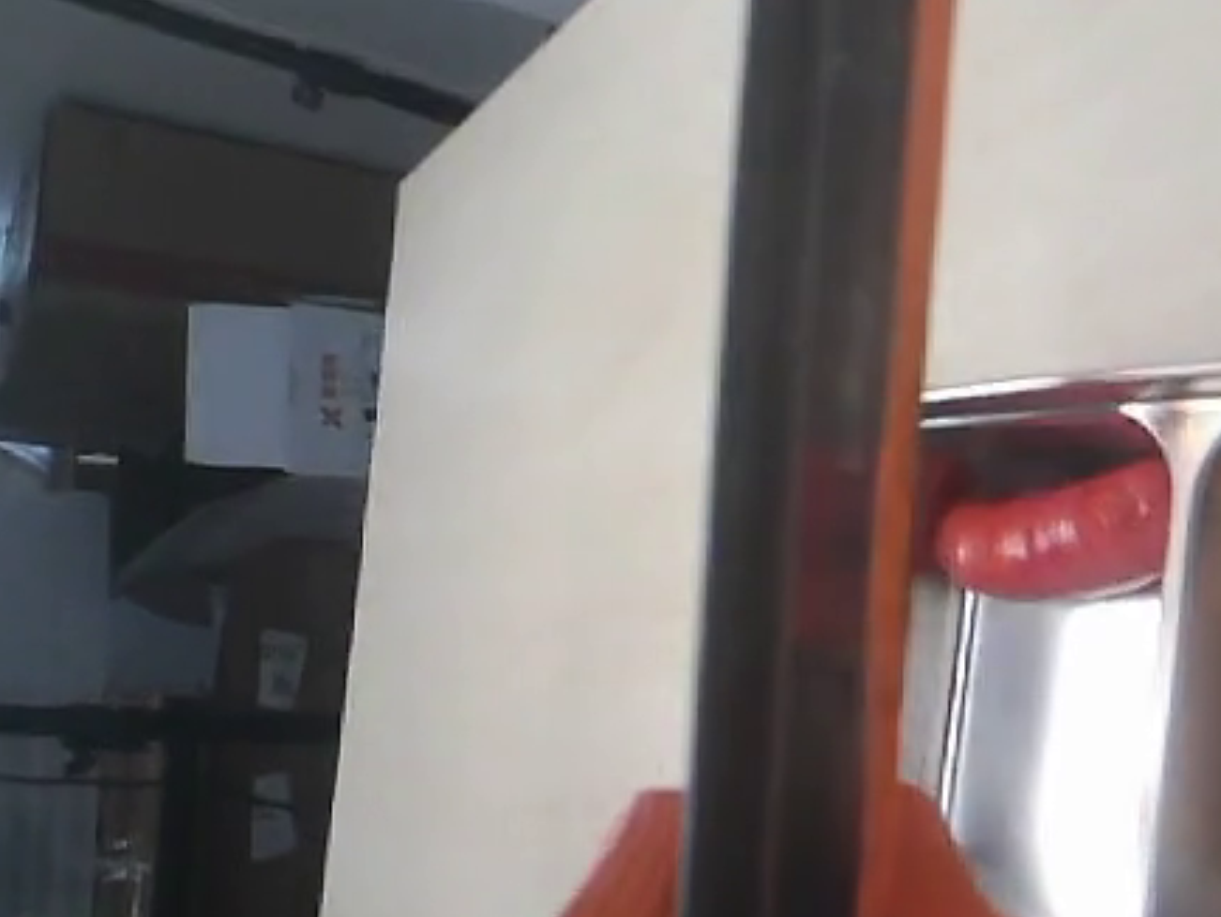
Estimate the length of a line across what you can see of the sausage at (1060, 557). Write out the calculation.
Actual size ≈ 2.8 cm
Endpoints: (1045, 490), (1070, 597)
Size in the image = √((1070 - 1045)² + (597 - 490)²) = 110 px
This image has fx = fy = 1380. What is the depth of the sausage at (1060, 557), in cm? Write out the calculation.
Depth = focal length · actual size / size in the image = 1380 · 2.8 / 110 = 35.1 cm
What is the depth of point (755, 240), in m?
0.077
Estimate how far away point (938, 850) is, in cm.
10.2
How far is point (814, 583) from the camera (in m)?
0.075
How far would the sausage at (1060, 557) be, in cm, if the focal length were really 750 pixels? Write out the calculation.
Depth = focal length · actual size / size in the image = 750 · 2.8 / 110 = 19.1 cm
